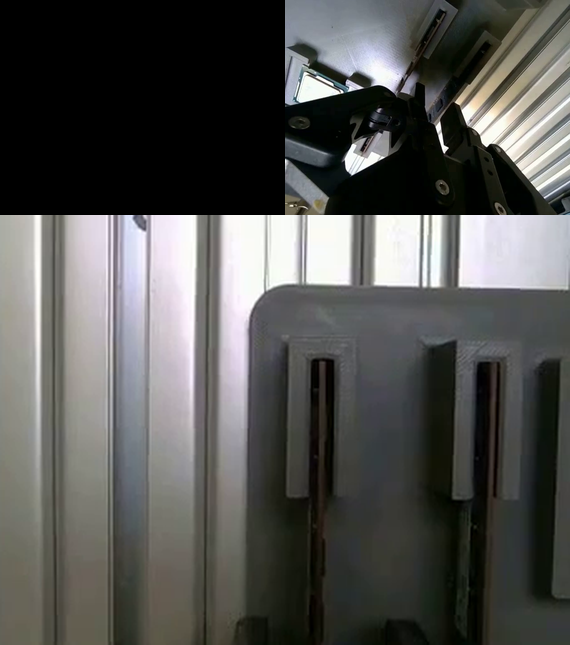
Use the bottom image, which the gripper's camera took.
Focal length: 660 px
camera-to-ram near [321, 464] distance ... 14.8 cm.
distance camera to the surface at [95, 395] ... 16.8 cm.
distance between the ram near [321, 464] and the surface at [17, 573] ... 8.7 cm.
direct distance the surface at [95, 395]–the surface at [279, 222] ... 6.5 cm.
the surface at [356, 355] camera range ... 15.5 cm.
